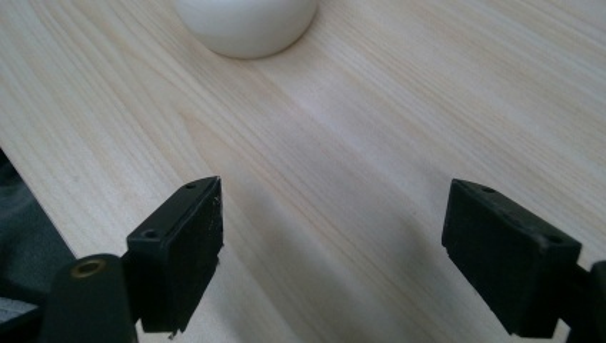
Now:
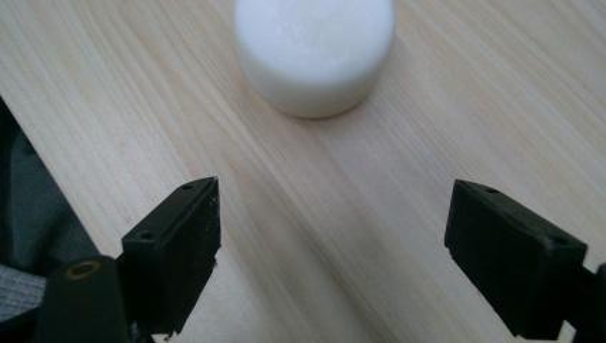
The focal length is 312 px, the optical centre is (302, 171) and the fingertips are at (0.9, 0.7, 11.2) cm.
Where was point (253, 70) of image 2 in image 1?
[185, 9]
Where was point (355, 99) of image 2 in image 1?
[294, 32]
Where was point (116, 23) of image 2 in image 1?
[67, 9]
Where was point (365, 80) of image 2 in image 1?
out of view
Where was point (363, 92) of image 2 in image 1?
[301, 23]
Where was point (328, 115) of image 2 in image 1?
[271, 52]
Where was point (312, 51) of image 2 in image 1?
out of view
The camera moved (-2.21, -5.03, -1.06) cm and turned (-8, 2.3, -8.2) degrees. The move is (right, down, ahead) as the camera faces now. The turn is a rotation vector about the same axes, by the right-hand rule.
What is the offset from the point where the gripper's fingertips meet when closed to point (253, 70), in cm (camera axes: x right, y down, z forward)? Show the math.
Match in image 1: (185, 9)
Lens distortion: small
Without the rotation = (185, 9) rotated by (8, -2.3, 8.2) degrees = (189, -73)
Parallax in y = -73 - 70 = -143 px
Pixels from centre = -73 - 171 = -244 px
Depth = (focal length * move down - pixels from centre * move ahead) / parallax = (312 * (-5.03) - (-244) * (-1.06)) / (-143) = (-1569.36 - 258.64) / (-143) = -1828 / (-143) = 12.8 cm
Right of the camera = (x - centre x) * depth / focal length = (253 - 302) * 12.8 / 312 = -2.0 cm
Down from the camera = (y - centre y) * depth / focal length = (70 - 171) * 12.8 / 312 = -4.1 cm
Offset = (right, down, depth) - fingertips = (-2.0, -4.1, 12.8) - (0.9, 0.7, 11.2) = (-2.9, -4.8, 1.6) cm
Between the fingers? no
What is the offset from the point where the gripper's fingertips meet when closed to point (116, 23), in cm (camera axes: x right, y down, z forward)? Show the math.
Match in image 1: (67, 9)
Lens distortion: small
Without the rotation = (67, 9) rotated by (8, -2.3, 8.2) degrees = (54, -96)
Parallax in y = -96 - 23 = -119 px
Pixels from centre = -96 - 171 = -267 px
Depth = (focal length * move down - pixels from centre * move ahead) / parallax = (312 * (-5.03) - (-267) * (-1.06)) / (-119) = (-1569.36 - 283.02) / (-119) = -1852.38 / (-119) = 15.6 cm
Right of the camera ≈ -9.5 cm
Down from the camera ≈ -7.4 cm
Offset = (right, down, depth) - fingertips = (-9.5, -7.4, 15.6) - (0.9, 0.7, 11.2) = (-10.4, -8.1, 4.4) cm
Between the fingers? no
